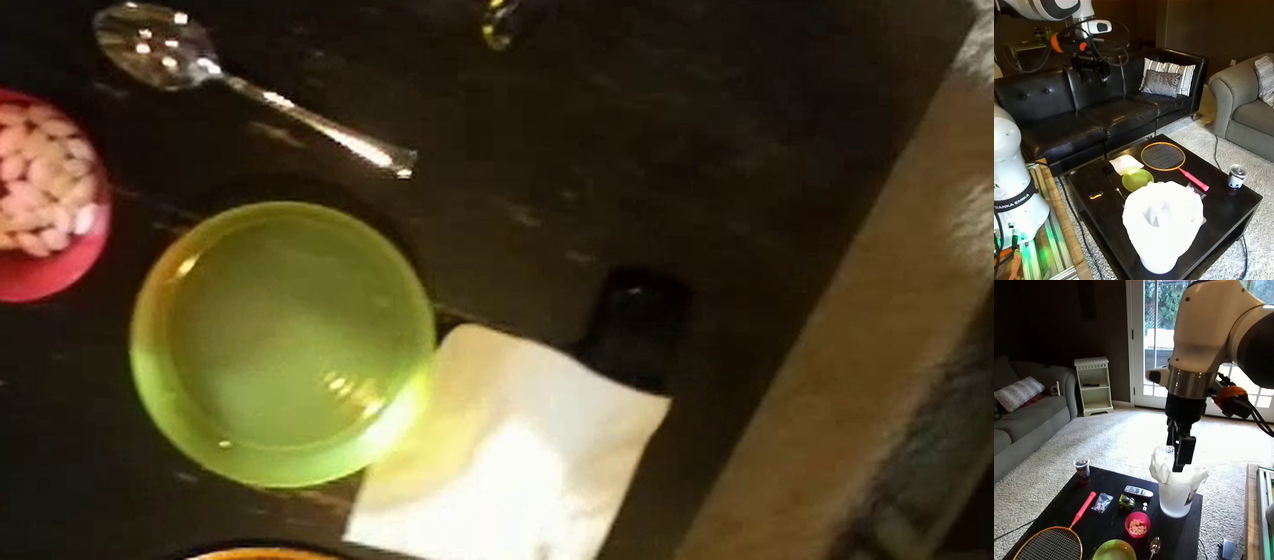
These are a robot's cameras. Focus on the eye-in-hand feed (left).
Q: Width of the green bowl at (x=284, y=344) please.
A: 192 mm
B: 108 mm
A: A
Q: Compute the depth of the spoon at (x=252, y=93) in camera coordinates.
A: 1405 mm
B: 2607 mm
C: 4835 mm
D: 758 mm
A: D
